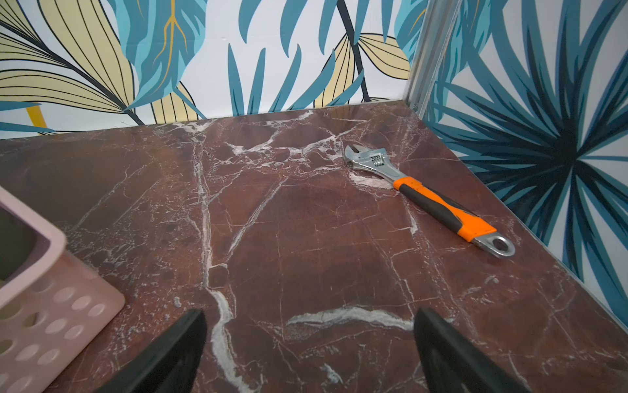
- By how much, and which way, is the basket at 60,303 off to the side of the gripper?
- Something like 6.1 inches to the left.
- What is the depth gap between the gripper fingertips and the basket at 60,303, along the approach direction only?
- It's 1.2 inches.
